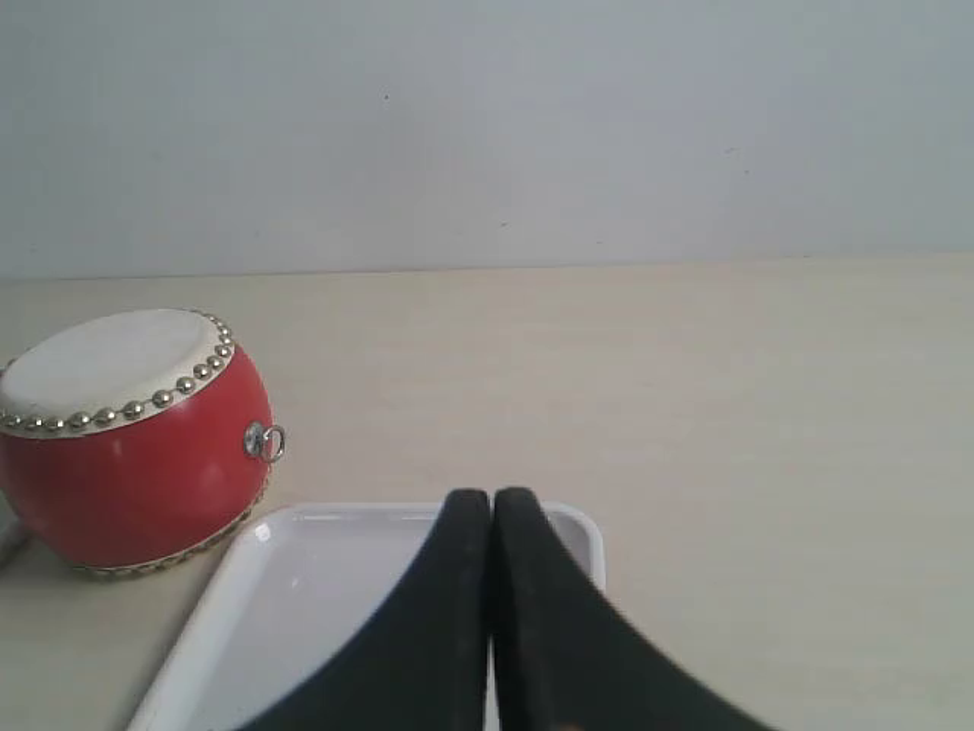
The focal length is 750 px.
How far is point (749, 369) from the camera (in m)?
0.49
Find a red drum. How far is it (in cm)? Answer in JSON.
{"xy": [131, 442], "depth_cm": 34.9}
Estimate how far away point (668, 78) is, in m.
0.57
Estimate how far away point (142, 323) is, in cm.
41.1
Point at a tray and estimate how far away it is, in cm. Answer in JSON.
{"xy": [261, 608], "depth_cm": 36.1}
